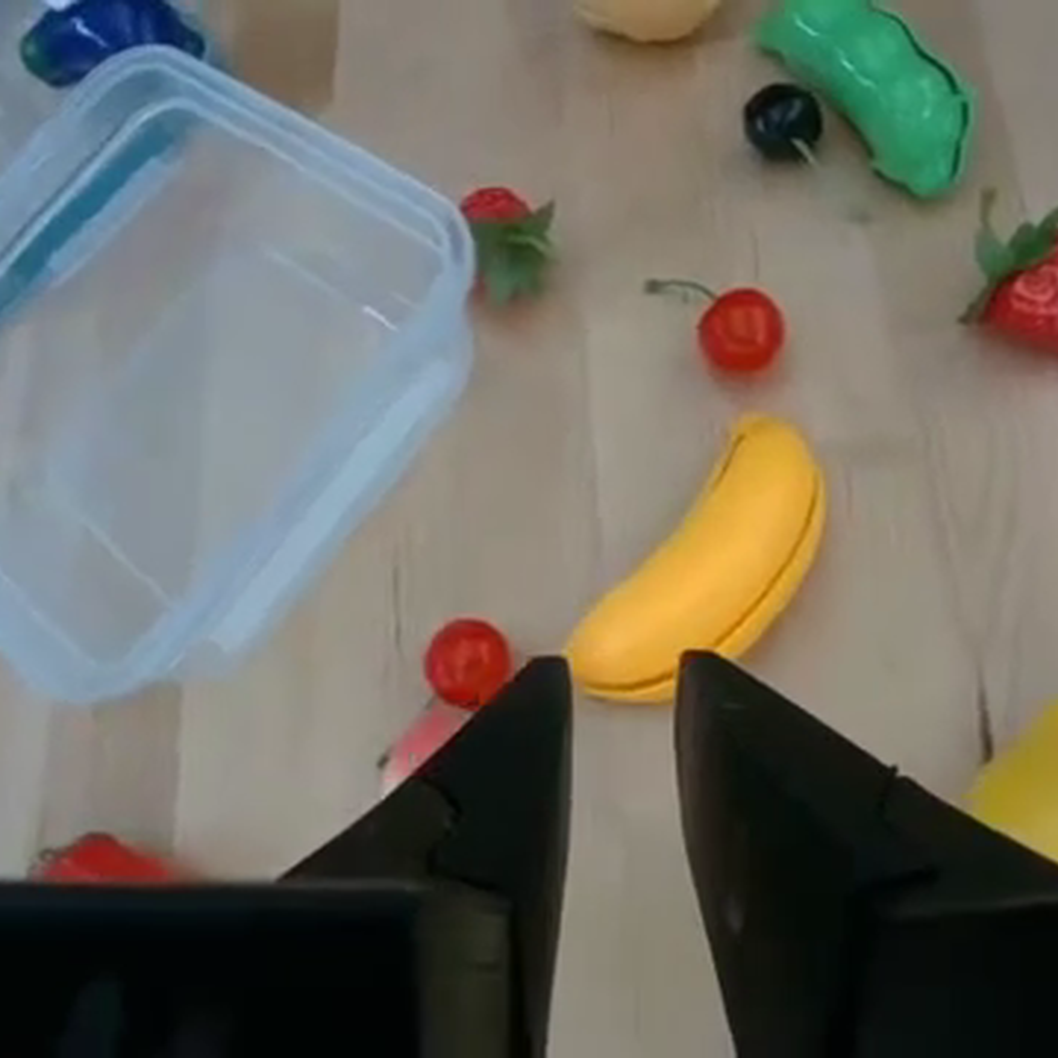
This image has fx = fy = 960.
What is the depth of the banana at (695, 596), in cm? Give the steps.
Real size ~ 8.4 cm
Opposite edges: (617, 697), (810, 452)
Apparent size = sqrt((810 - 617)**2 + (697 - 452)**2) = 312 px
Depth = focal length * real size / apparent size = 960 * 8.4 / 312 = 25.8 cm
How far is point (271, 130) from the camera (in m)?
0.287
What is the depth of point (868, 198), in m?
0.305
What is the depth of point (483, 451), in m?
0.308
